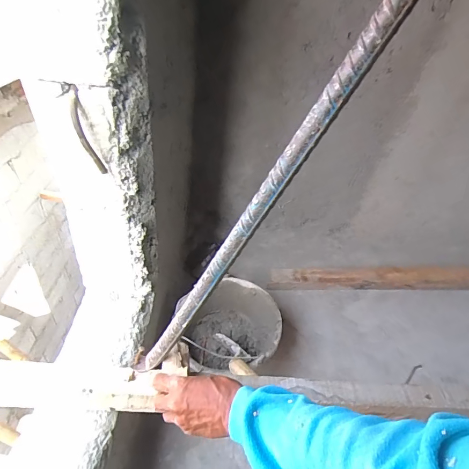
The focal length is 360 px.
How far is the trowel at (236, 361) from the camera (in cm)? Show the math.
Edges: (215, 334), (256, 374)
True span ≈ 11.9 cm
Span in the image = √((256 − 215)² + (374 − 334)²) = 57 px
Distance = focal length × true span / span in the image = 360 × 11.9 / 57 = 75.2 cm
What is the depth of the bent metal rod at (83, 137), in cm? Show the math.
Edges: (72, 86), (104, 174)
True span ≈ 12.1 cm
Span in the image = √((104 − 72)² + (174 − 86)²) = 94 px
Distance = focal length × true span / span in the image = 360 × 12.1 / 94 = 46.3 cm
